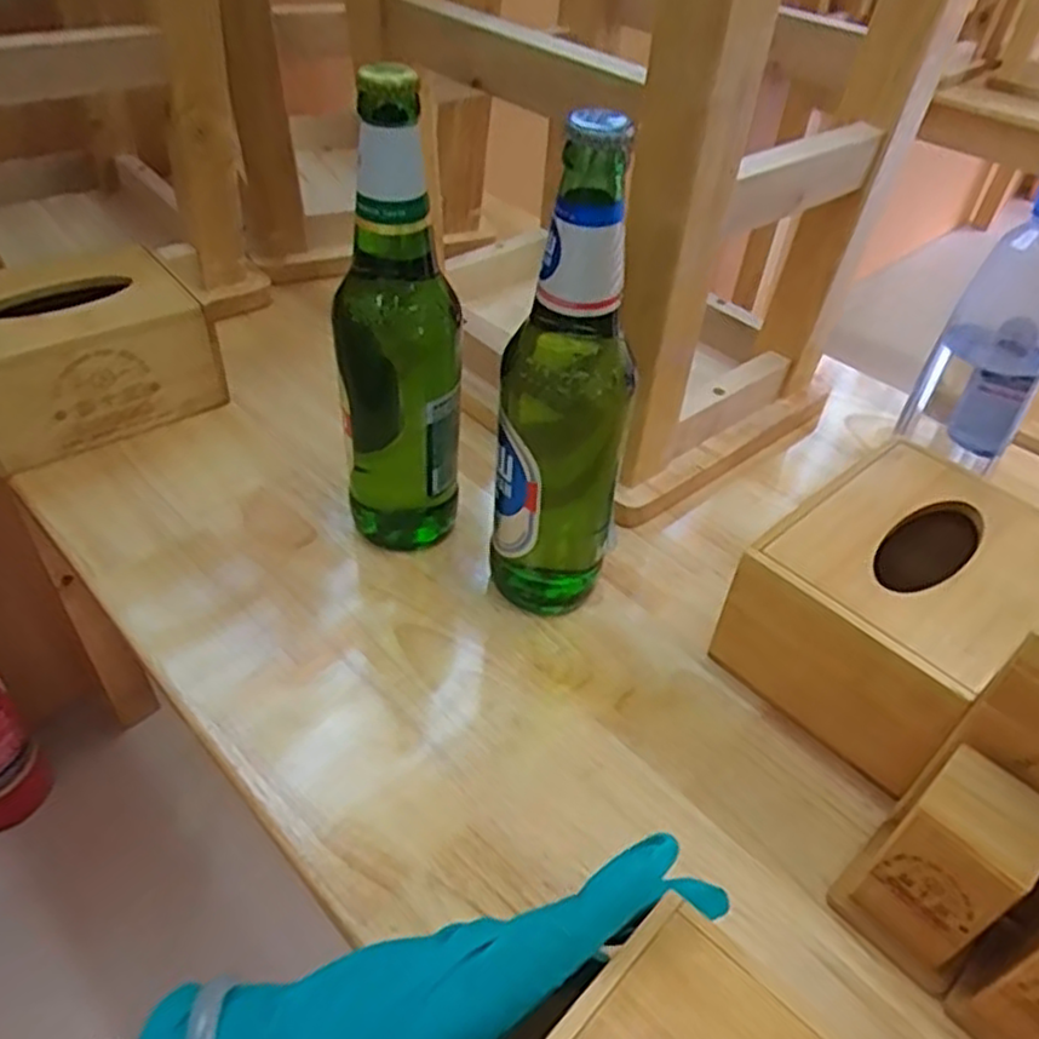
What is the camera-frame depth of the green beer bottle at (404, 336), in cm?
43.9
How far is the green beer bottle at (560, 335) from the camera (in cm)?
40.5
